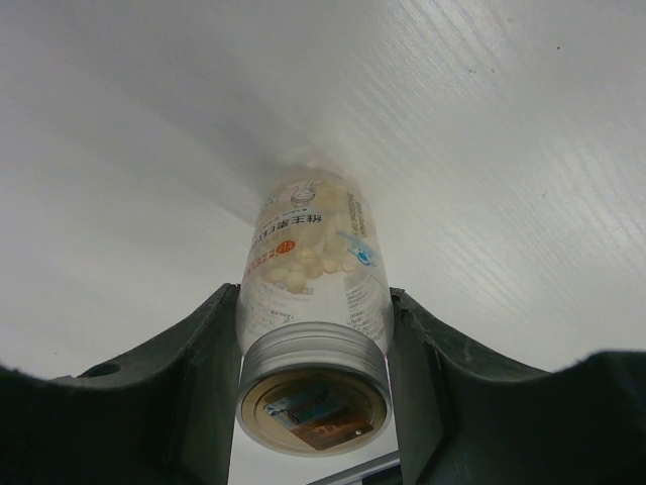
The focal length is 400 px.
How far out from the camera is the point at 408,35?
13.2 centimetres

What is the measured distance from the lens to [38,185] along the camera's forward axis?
0.556ft

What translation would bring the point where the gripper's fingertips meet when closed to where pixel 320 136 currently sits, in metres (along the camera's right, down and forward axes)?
(0.002, -0.061, 0.007)

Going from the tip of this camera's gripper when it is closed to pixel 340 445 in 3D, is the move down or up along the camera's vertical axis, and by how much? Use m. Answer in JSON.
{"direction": "down", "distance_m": 0.036}

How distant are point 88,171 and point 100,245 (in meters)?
0.04

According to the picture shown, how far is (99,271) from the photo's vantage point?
0.21m

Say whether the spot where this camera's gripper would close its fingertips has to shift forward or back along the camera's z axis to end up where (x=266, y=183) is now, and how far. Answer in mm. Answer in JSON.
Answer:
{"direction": "forward", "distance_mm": 21}

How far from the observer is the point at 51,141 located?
0.16m

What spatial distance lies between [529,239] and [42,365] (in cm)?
31.4

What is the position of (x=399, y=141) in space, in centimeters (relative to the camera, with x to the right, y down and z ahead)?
(3.0, -4.1, 15.8)

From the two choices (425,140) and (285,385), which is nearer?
(285,385)

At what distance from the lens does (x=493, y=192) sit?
17.5 centimetres

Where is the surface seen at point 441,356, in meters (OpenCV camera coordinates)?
(0.024, 0.023, 0.081)

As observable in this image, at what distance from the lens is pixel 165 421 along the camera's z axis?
0.219ft

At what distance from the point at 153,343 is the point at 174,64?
98 mm

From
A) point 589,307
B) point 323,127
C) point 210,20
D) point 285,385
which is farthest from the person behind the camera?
point 589,307

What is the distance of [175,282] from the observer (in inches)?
8.36

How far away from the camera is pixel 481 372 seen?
0.07 m

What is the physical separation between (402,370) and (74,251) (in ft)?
0.56

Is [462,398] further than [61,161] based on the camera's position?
No

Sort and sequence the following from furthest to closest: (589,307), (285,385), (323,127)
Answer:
(589,307) > (323,127) > (285,385)

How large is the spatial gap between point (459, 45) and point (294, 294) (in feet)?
0.33

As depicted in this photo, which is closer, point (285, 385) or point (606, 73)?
point (285, 385)

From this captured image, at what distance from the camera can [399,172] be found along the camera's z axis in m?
0.17

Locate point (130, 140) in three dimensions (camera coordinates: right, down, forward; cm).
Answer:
(-7.7, -4.1, 15.6)

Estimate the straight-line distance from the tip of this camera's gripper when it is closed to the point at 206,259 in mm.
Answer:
77

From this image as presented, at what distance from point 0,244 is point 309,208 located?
0.16 m
